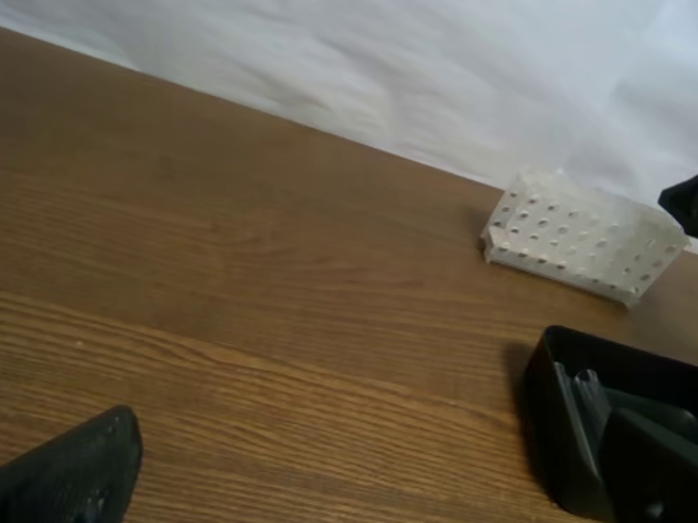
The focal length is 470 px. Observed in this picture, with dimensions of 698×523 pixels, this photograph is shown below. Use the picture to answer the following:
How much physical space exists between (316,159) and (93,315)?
313 millimetres

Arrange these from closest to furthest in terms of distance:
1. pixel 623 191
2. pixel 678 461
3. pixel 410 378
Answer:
1. pixel 678 461
2. pixel 410 378
3. pixel 623 191

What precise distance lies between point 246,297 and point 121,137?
233 millimetres

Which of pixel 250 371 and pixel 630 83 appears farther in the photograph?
pixel 630 83

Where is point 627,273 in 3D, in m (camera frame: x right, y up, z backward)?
(0.292, -0.013, -0.479)

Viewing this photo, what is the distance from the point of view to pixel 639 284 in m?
0.484

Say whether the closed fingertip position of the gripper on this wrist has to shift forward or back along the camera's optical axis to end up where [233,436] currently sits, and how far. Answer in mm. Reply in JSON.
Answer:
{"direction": "forward", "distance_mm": 164}

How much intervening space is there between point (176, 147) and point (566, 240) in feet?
1.310

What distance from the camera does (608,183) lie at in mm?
626

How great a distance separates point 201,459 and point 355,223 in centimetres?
27.3

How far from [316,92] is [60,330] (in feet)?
1.364

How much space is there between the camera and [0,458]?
0.221 meters

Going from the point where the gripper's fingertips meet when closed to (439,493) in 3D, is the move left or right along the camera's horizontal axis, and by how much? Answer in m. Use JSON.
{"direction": "right", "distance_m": 0.049}

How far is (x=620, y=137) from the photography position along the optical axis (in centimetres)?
58.6

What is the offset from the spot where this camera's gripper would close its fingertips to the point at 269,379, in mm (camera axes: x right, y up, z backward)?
(-53, -38, -198)

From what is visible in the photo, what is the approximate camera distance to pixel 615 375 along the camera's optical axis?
369mm

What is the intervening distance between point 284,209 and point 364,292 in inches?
4.67

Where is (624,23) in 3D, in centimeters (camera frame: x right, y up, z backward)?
(30.8, 26.6, -51.0)

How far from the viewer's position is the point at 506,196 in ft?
1.525

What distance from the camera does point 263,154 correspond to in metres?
0.515

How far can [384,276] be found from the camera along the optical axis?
1.349 ft

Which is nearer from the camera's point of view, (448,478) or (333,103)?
(448,478)

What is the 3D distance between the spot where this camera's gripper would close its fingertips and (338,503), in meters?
0.177

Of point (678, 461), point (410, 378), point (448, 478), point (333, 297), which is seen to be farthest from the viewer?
point (333, 297)

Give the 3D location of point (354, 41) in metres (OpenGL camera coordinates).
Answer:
(0.007, 0.256, -0.546)

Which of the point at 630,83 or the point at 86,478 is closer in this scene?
the point at 86,478

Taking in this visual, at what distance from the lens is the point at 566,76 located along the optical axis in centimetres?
54.8
